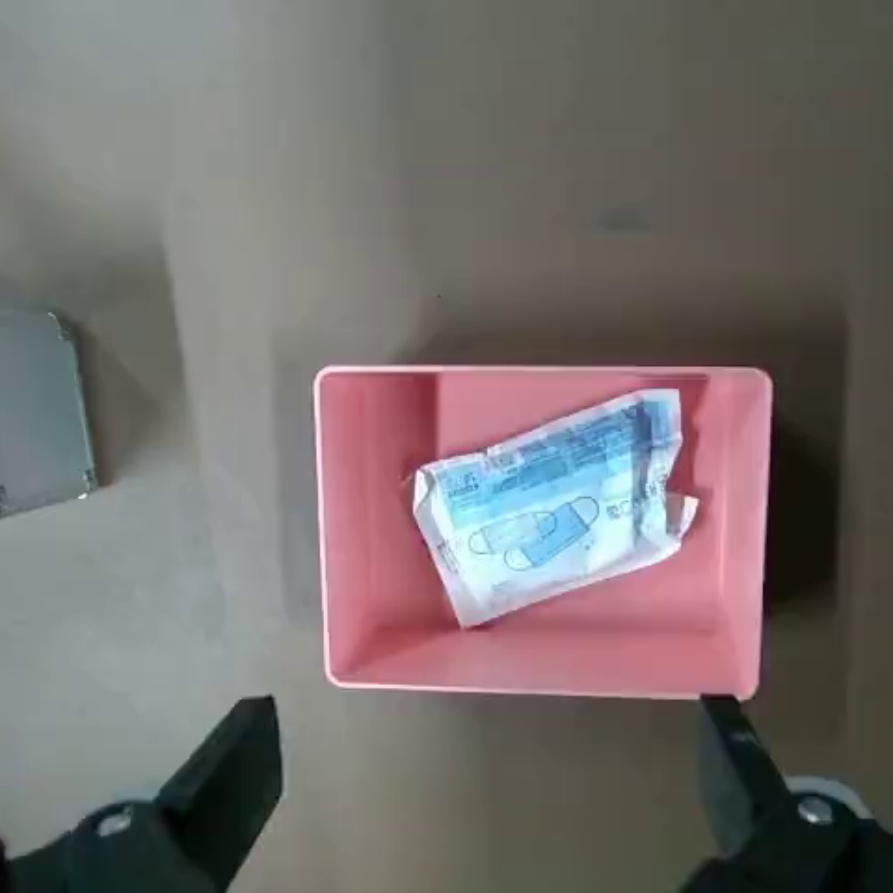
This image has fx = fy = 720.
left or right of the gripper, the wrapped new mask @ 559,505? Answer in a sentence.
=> With the gripper as reference, the wrapped new mask @ 559,505 sits to the right.
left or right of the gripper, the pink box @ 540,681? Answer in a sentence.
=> With the gripper as reference, the pink box @ 540,681 sits to the right.
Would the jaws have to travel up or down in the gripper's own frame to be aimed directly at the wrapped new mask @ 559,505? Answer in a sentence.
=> In gripper coordinates, the vertical direction toward the wrapped new mask @ 559,505 is down.
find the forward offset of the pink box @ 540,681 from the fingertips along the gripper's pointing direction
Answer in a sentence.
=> Along the gripper's pointing direction, the pink box @ 540,681 lies ahead of the fingertips by 36.8cm.
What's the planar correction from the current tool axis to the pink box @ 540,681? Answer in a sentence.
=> To center the pink box @ 540,681 on the tool axis, the gripper moves 1.2cm to the right and 16.3cm down.
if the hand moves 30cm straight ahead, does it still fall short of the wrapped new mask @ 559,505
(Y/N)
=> Y.
